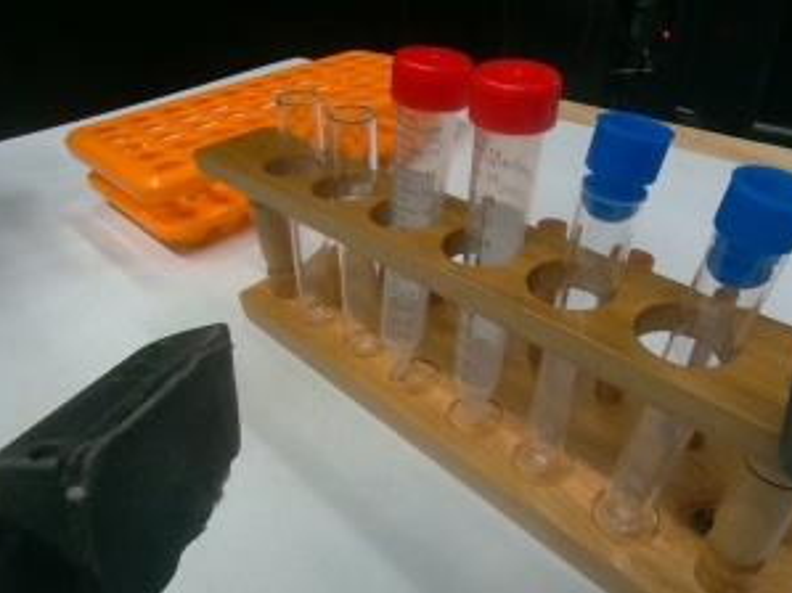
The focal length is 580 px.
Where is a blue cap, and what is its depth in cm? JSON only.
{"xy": [772, 202], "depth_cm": 9.8}
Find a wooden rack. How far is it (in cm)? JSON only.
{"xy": [729, 398], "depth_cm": 11.2}
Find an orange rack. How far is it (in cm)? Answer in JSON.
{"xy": [136, 146], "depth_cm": 34.0}
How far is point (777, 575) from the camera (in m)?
0.15
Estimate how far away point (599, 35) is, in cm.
148.0
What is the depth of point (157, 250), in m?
0.33
